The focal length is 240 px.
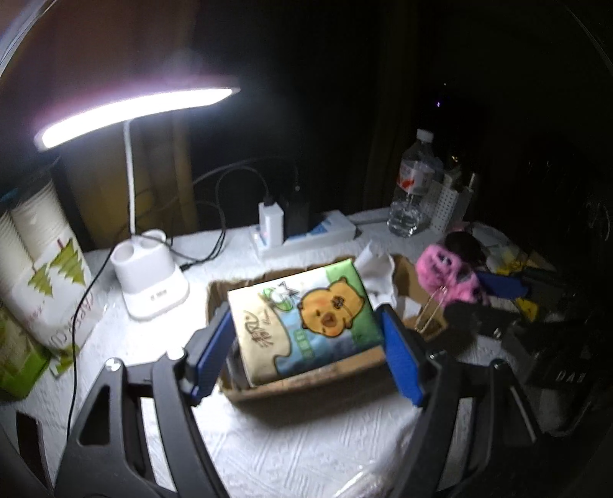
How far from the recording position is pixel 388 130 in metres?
0.866

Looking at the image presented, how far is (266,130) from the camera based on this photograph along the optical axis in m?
0.507

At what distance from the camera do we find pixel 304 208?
14.62 inches

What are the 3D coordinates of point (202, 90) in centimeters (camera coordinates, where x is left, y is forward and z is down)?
(7.4, 13.0, -11.2)

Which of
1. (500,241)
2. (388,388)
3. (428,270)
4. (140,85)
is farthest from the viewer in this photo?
(500,241)

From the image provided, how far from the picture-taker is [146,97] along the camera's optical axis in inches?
3.78

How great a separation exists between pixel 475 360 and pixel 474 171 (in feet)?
1.521

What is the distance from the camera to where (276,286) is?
0.106 m

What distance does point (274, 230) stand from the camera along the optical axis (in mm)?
354

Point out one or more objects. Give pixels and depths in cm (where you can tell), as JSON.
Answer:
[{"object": "plush", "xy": [444, 271], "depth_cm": 13.8}, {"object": "lit desk lamp", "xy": [149, 276], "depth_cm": 28.0}, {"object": "paper cup sleeve", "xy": [46, 268]}, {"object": "tissue pack", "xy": [306, 317], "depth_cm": 10.0}, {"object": "cardboard box", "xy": [306, 383], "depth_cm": 17.2}]

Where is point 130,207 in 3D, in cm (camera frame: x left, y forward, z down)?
(22.7, 24.1, -5.1)

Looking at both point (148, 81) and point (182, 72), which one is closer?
point (148, 81)

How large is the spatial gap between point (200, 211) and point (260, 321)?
20.20 inches

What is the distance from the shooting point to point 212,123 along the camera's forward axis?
422 mm

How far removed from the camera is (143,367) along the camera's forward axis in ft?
0.209

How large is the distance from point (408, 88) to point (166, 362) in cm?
113.1

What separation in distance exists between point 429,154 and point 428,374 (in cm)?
41.5

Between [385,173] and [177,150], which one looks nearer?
[177,150]
